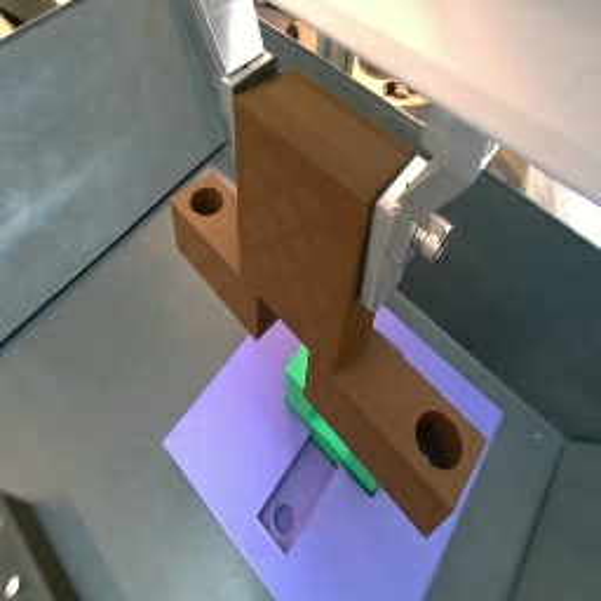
Of the purple board @ (238, 430) and the spot at pixel (343, 306), the one nearer the lens is the spot at pixel (343, 306).
As far as I can tell, the spot at pixel (395, 214) is 10.3 centimeters from the camera.
In this image, the depth of the spot at pixel (73, 313) is roughly 44.7 centimeters.
